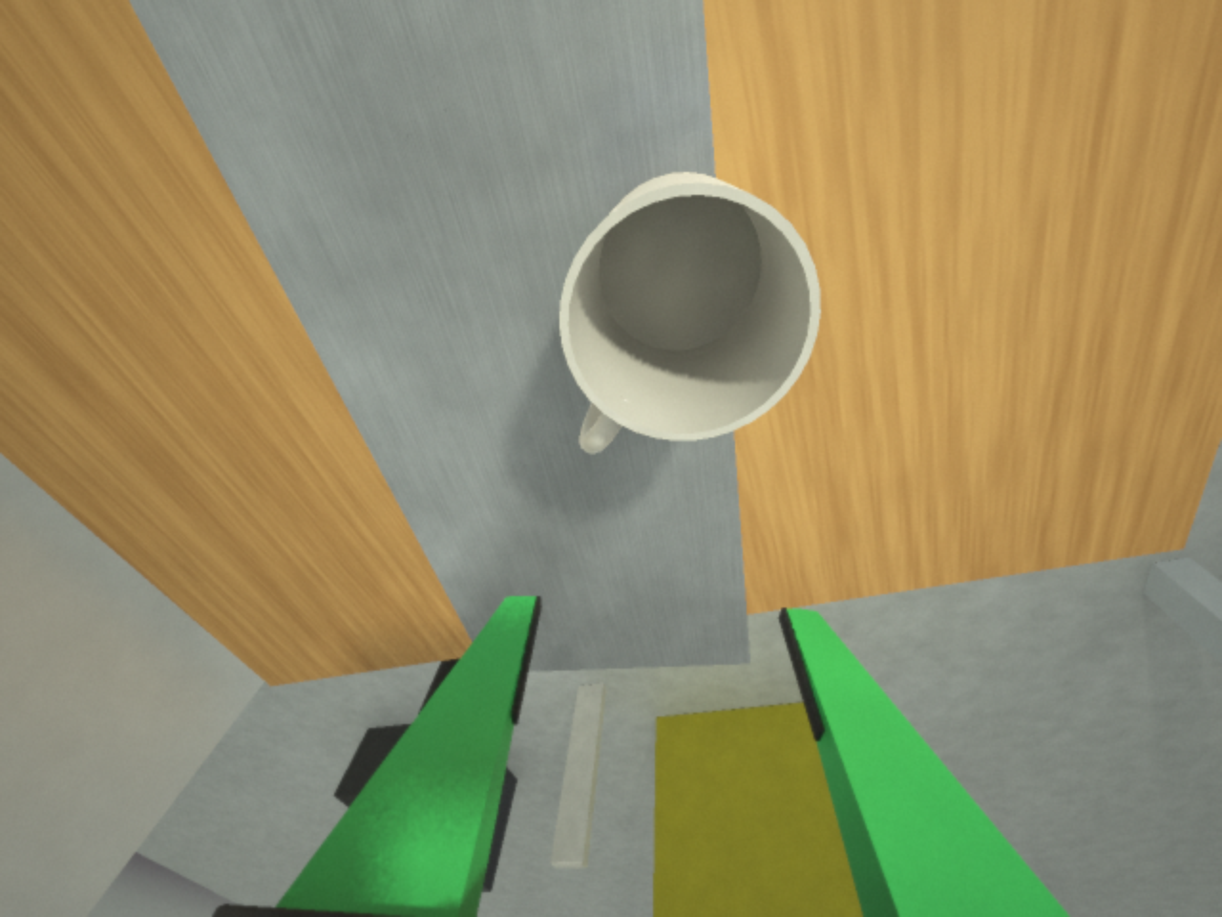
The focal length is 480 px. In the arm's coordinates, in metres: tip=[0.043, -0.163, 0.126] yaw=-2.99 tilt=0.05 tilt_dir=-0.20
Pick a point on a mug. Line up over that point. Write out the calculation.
Mug: pixel (688, 312)
Where the gripper would land: (662, 360)
Offset right in the image ≈ 0.011 m
Offset up in the image ≈ 0.028 m
Image right, in the arm's axes = (cos(yaw), sin(yaw)) = (cos(-2.99), sin(-2.99)) = (-0.989, -0.151)
Image up, in the arm's axes = (-sin(yaw), cos(yaw)) = (0.151, -0.989)
Move = offset right × image right + offset up × image up = 0.011 × (-0.989, -0.151) + 0.028 × (0.151, -0.989) = (-0.007, -0.029) m
Target = tip + move = (0.043, -0.163) + (-0.007, -0.029) = (0.036, -0.192) m
Distance to move = √((-0.007)² + (-0.029)²) = 0.030 m
Lined up before moving (within 0.02 m)? 0.030 ≥ 0.02, so no
